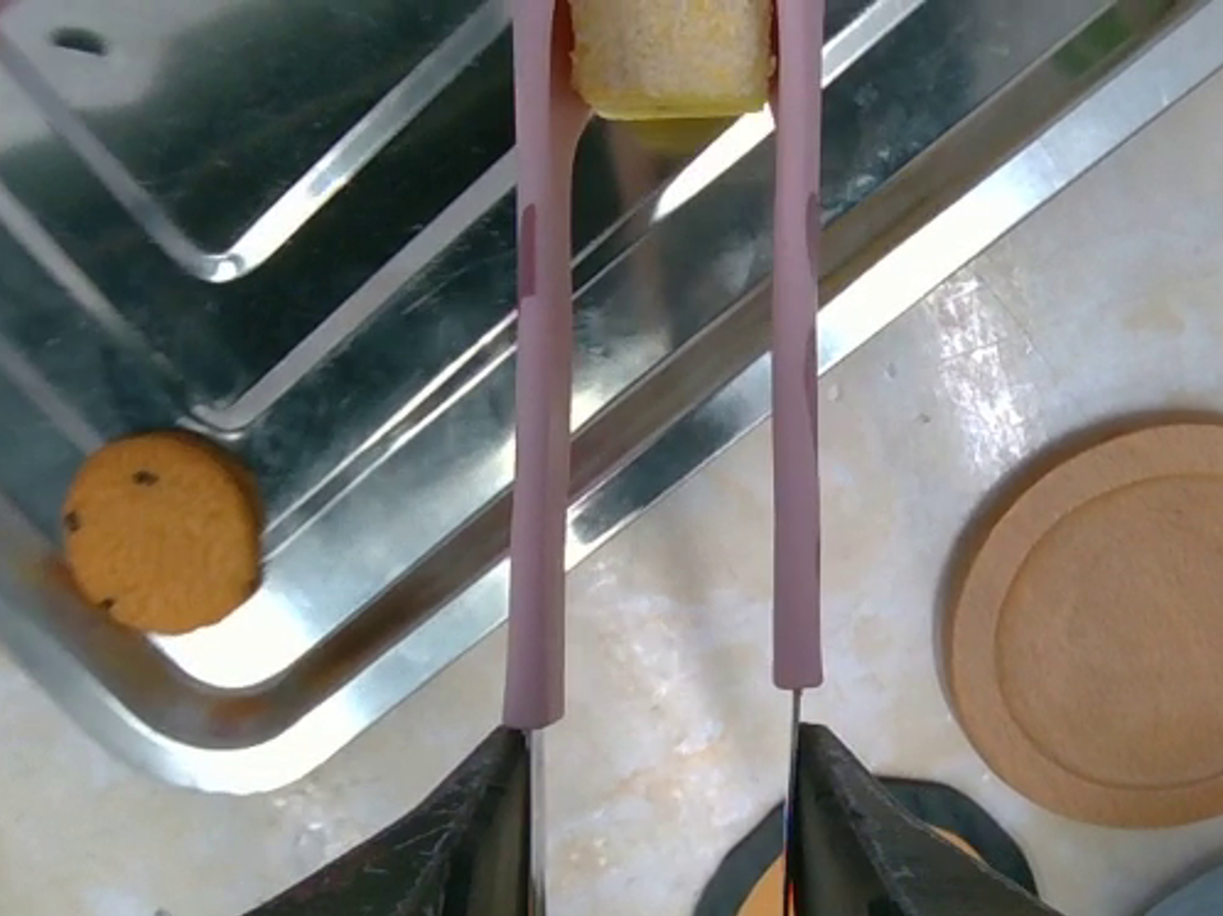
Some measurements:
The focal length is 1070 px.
How wide do my fingers need to spread to hold the orange cookie? Use a full sentence. -> Measured across, the orange cookie comes to 1.6 in.
what depth is the orange cookie at
Use a full sentence. -> The orange cookie lies at roughly 8.6 in from the camera.
How far away from the viewer does the wooden coaster seen at (1167,600) sit? Use a full sentence. -> Along the camera's viewing axis, the wooden coaster seen at (1167,600) is 8.5 in out.
